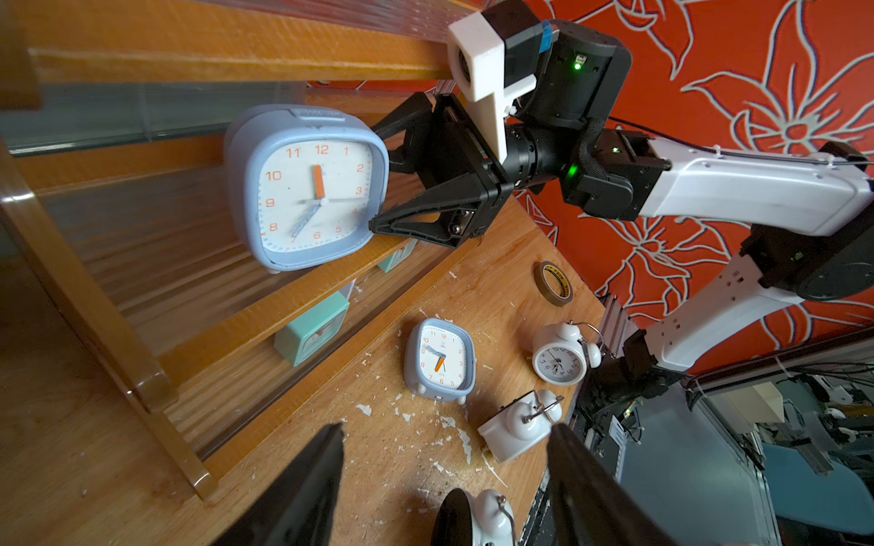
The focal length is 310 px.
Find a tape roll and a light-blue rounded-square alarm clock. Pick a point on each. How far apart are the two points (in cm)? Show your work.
Tape roll: pixel (560, 298), depth ≈ 65.0 cm
Light-blue rounded-square alarm clock: pixel (305, 156), depth ≈ 17.1 cm
Offset across the image ≈ 35.1 cm
Depth offset = 65.0 - 17.1 = 47.9 cm
Straight-line distance = √(offset across the image² + depth offset²) = √(35.1² + 47.9²) = 59.4 cm
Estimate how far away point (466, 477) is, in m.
0.367
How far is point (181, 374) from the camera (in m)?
0.153
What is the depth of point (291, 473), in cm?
7.1
